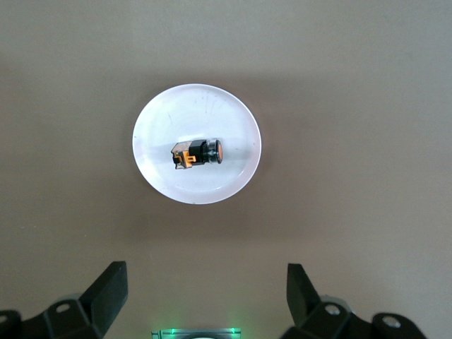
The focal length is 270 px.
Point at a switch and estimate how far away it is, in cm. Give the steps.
Location: (197, 154)
Edges: (172, 157), (222, 149)
Span in pixels = sqrt((222 - 172)^2 + (157 - 149)^2) = 51 px
Physical span: about 7.0 cm
Depth = focal length * physical span / span in pixels = 270 * 7.0 / 51 = 37.1 cm
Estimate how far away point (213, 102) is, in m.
0.382
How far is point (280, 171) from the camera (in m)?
0.435
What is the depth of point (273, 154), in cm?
42.2
